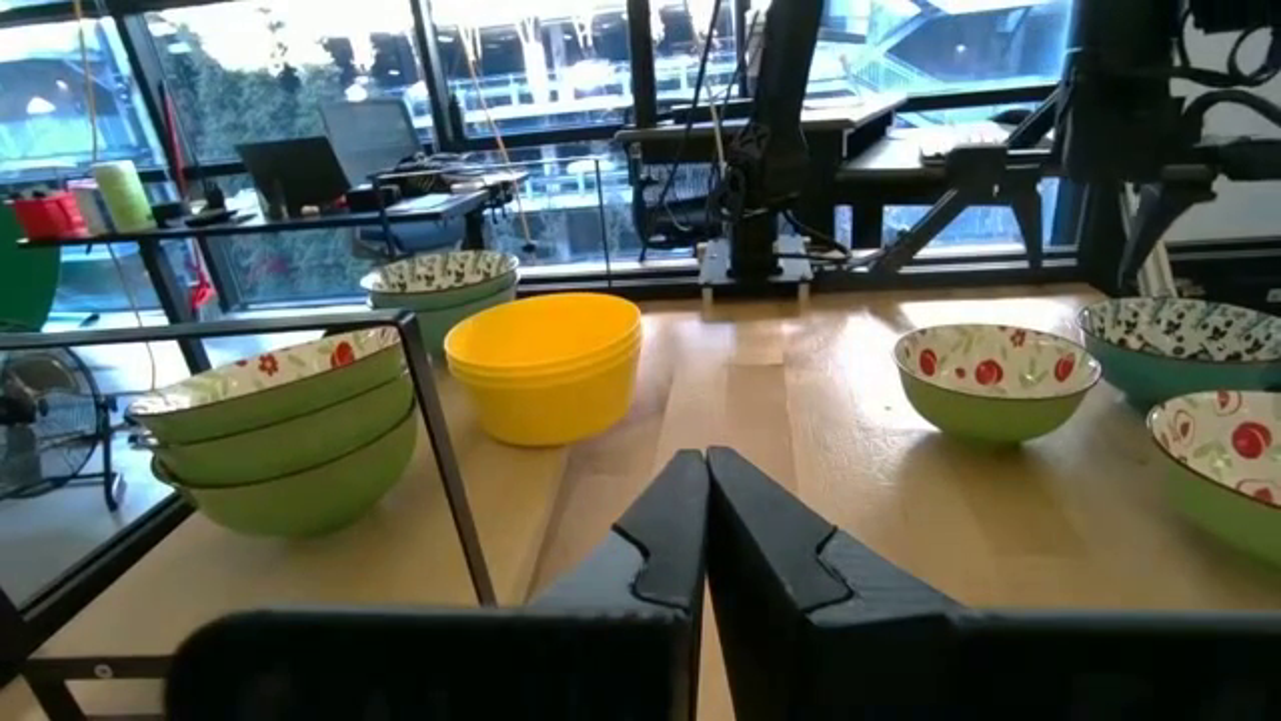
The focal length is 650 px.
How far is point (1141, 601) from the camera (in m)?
0.28
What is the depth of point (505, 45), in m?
2.98
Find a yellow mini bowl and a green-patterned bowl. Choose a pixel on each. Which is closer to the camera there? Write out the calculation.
Yellow mini bowl: at (535, 337), depth ≈ 43.9 cm
Green-patterned bowl: at (291, 507), depth ≈ 27.7 cm
Compare the depths: 27.7 < 43.9
Answer: green-patterned bowl
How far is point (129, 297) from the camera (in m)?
3.03
